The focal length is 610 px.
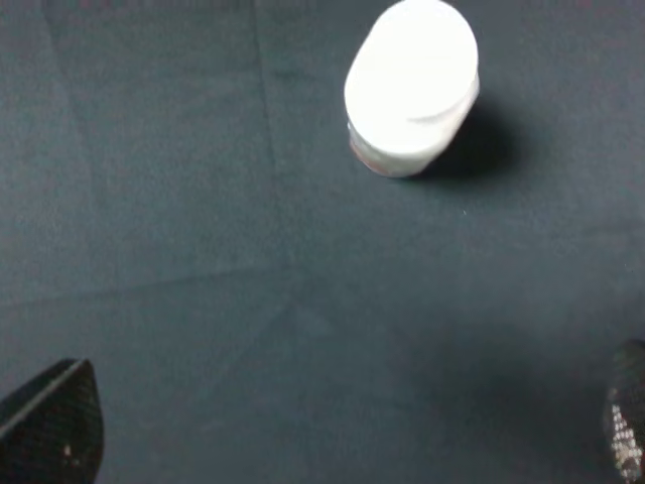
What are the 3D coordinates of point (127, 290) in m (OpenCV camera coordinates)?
(-0.116, 0.026, 0.354)

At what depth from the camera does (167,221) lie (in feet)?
1.149

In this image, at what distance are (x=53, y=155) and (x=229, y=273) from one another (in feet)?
0.394

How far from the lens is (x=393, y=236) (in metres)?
0.343

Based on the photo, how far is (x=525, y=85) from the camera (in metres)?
0.331

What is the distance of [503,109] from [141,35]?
0.203 m

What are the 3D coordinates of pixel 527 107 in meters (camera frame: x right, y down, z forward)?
(0.108, -0.075, 0.333)

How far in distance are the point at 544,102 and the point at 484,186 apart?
0.054m

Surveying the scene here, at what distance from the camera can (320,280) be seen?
1.138ft

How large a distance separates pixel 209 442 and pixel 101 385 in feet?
0.229

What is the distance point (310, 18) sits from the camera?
33.7cm

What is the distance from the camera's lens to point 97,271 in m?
0.354

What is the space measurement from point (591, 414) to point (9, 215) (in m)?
0.346

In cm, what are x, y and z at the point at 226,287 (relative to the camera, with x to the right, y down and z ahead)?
(-5.8, 2.4, 35.0)

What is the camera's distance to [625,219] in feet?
1.097

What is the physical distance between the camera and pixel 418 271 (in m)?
0.343

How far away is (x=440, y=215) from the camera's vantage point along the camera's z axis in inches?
13.42

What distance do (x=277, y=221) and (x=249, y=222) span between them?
1.6 centimetres
